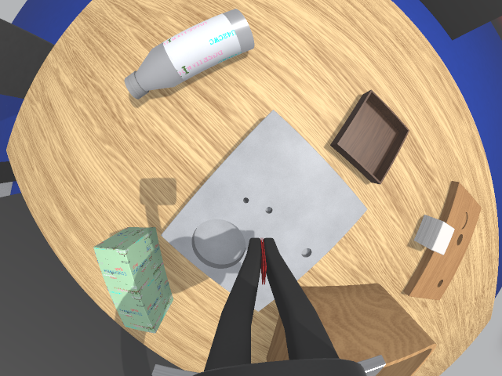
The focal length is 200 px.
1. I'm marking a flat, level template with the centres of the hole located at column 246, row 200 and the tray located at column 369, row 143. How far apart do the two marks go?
about 6.2in
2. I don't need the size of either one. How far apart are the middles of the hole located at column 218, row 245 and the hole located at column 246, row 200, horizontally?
about 2.1in
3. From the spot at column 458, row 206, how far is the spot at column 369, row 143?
about 8.3in
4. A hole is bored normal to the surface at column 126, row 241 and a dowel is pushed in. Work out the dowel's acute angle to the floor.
about 0°
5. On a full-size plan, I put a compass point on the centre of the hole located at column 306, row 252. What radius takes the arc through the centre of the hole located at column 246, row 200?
about 3.3in
